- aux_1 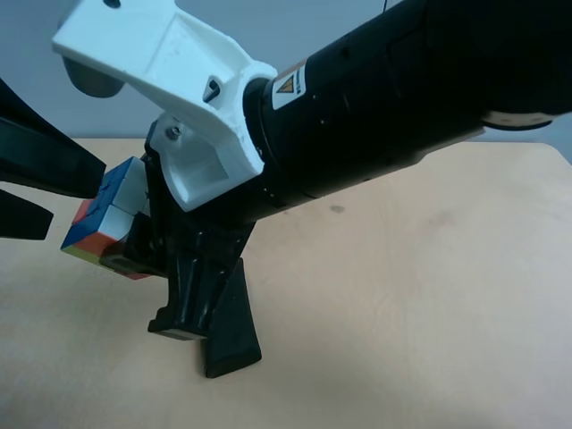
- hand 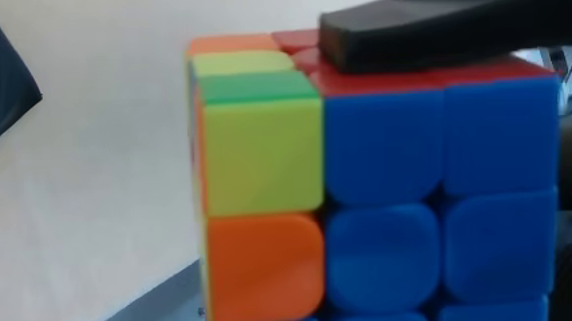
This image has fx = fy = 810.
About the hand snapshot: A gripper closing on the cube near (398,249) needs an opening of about 18 millimetres.
